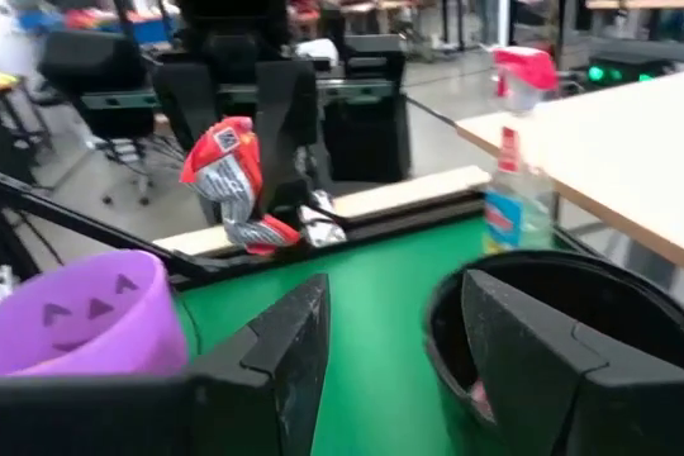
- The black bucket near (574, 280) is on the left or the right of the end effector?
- Right.
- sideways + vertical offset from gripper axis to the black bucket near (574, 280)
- Right by 173 millimeters, then down by 109 millimeters.
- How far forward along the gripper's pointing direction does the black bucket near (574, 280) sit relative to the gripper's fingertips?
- About 210 millimeters.
